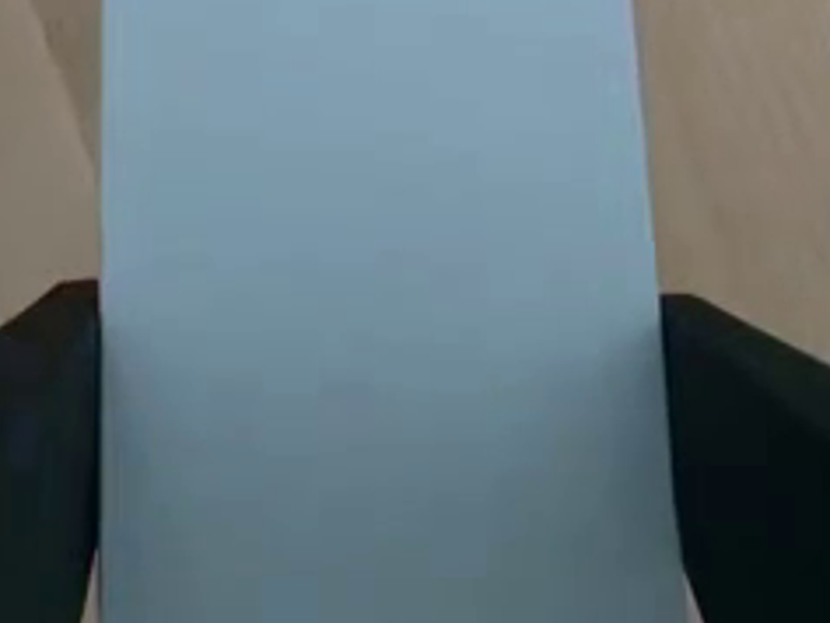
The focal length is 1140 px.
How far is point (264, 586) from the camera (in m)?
0.10
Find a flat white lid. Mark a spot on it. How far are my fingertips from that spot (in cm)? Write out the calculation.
Where the fingertips would meet: at (380, 342), depth ≈ 10.9 cm
Flat white lid: at (351, 40), depth ≈ 10.9 cm
Forward = object depth - fingertip depth = 10.9 - 10.9 = 0.0 cm
Right of the fingertips ≈ -0.3 cm
Down from the fingertips ≈ -2.9 cm
Total distance = √(forward² + right² + down²) = √(0.0² + (-0.3)² + (-2.9)²) = 2.9 cm
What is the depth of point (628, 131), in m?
0.11
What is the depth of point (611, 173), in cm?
10.6
